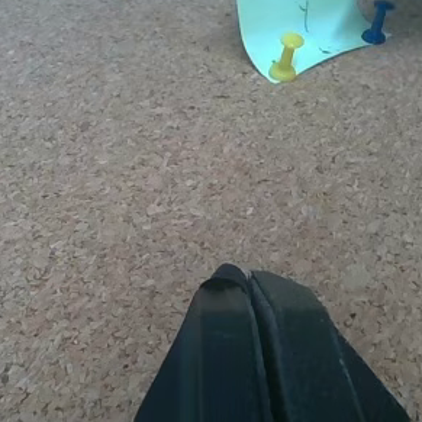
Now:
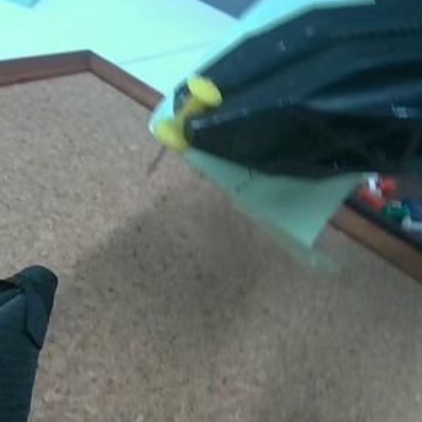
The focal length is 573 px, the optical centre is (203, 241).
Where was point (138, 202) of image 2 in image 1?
[201, 25]
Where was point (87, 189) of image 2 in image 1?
[145, 27]
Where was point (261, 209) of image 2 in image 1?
moved
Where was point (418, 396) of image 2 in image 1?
out of view
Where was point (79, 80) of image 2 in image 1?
out of view
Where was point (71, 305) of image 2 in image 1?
[154, 129]
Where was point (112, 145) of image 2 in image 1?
out of view
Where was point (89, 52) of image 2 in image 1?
out of view
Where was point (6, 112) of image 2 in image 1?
out of view
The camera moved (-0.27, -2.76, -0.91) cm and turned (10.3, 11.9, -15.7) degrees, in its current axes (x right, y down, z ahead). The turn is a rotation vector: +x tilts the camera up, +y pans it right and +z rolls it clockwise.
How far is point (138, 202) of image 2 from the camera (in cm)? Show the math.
Same point in image 1: (201, 25)
Lens distortion: small
Corrected for the turn = (201, 25) rotated by (-10.3, -11.9, 15.7) degrees = (128, 125)
Disparity in y = 125 - 202 = -77 px
Pixels from centre = 125 - 241 = -116 px
Depth = (focal length × move down - pixels from centre × move ahead) / disparity = (573 × (-2.76) - (-116) × (-0.91)) / (-77) = (-1581.48 - 105.56) / (-77) = -1687.04 / (-77) = 21.9 cm
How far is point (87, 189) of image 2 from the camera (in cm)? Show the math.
Same point in image 1: (145, 27)
Lens distortion: small
Corrected for the turn = (145, 27) rotated by (-10.3, -11.9, 15.7) degrees = (74, 109)
Disparity in y = 109 - 189 = -80 px
Pixels from centre = 109 - 241 = -132 px
Depth = (focal length × move down - pixels from centre × move ahead) / disparity = (573 × (-2.76) - (-132) × (-0.91)) / (-80) = (-1581.48 - 120.12) / (-80) = -1701.6 / (-80) = 21.3 cm
